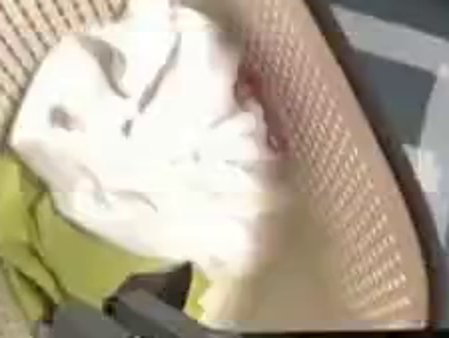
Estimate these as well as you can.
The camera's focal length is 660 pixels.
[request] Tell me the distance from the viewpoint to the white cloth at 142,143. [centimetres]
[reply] 49.9
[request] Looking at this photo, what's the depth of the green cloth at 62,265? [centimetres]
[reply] 47.6
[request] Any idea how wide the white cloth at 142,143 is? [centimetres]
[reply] 21.1
